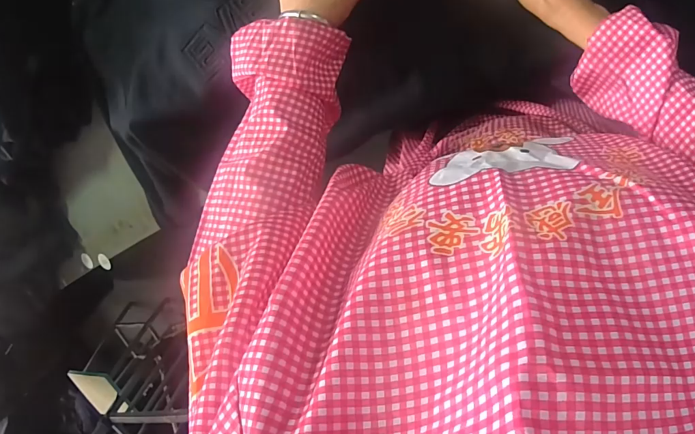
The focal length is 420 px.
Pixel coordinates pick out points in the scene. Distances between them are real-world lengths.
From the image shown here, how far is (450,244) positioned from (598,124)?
0.350 meters

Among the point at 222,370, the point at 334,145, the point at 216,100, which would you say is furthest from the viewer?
the point at 334,145

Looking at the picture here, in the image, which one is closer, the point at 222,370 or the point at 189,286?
the point at 222,370

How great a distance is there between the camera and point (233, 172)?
33.2 centimetres

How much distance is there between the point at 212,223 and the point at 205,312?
0.303 feet

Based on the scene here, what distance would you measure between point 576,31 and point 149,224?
73.0 cm

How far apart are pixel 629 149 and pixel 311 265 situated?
0.221m

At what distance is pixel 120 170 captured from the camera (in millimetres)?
698

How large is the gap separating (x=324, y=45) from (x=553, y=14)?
198 millimetres

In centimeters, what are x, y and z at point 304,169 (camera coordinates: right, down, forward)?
(-3.5, -3.8, 33.5)

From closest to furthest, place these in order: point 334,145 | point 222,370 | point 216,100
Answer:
point 222,370
point 216,100
point 334,145

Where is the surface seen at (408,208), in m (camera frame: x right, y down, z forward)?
(0.034, -0.005, 0.235)

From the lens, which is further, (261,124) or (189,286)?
(261,124)

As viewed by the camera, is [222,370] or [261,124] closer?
[222,370]

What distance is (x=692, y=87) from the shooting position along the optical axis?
0.234 meters

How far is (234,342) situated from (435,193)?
0.142 meters

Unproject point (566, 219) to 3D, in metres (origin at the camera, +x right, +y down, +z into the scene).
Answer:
(0.101, 0.001, 0.176)

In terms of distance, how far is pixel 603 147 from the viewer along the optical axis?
0.814 ft

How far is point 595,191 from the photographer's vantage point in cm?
18.3

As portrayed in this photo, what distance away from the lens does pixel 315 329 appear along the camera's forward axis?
215 mm

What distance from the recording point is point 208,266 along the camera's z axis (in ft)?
0.920

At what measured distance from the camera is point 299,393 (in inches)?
7.22

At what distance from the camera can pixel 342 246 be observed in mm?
273
